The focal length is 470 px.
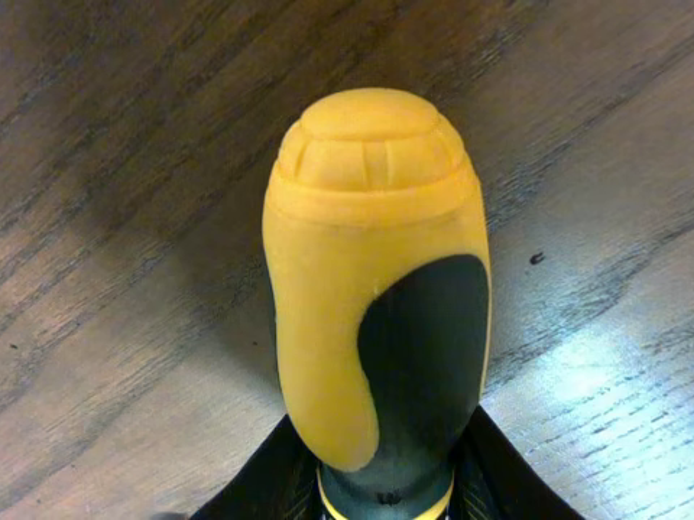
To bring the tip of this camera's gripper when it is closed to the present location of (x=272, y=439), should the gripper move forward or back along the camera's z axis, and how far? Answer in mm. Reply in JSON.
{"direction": "back", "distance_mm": 22}

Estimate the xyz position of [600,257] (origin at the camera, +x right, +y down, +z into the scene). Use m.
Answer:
(0.043, 0.000, 0.076)

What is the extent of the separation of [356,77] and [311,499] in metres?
0.065

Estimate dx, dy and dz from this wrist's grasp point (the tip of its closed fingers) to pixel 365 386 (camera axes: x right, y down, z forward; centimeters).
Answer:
(-0.4, -1.7, -3.0)

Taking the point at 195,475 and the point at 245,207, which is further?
the point at 195,475

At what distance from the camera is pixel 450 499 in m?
0.081

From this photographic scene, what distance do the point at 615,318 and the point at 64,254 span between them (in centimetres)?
9.8

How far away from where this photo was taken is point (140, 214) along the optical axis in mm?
79

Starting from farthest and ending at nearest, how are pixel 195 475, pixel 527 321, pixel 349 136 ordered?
pixel 195 475
pixel 527 321
pixel 349 136

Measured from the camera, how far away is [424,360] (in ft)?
0.211

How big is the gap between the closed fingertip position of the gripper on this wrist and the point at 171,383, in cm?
4.3

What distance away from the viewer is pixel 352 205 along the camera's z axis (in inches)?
2.33

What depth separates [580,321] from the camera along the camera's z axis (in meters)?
0.082

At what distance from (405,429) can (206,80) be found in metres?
0.058

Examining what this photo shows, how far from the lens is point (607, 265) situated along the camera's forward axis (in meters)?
0.077

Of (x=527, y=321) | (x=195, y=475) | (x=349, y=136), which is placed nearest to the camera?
(x=349, y=136)

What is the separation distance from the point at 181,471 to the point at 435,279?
82 mm

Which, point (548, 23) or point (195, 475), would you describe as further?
point (195, 475)

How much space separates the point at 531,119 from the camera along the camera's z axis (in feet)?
0.220

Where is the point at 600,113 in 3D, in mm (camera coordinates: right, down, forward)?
(37, -22, 66)

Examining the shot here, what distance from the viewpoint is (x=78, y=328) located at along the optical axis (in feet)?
0.300

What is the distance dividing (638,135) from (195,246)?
0.072 m

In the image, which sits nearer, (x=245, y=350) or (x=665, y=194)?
(x=665, y=194)

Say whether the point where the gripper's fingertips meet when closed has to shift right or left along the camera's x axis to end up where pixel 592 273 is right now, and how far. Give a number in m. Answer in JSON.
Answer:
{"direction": "right", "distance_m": 0.036}

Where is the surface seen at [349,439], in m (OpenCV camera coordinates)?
(0.000, 0.026, 0.068)

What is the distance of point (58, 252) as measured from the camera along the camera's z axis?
84 mm

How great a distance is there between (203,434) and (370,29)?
0.282 feet
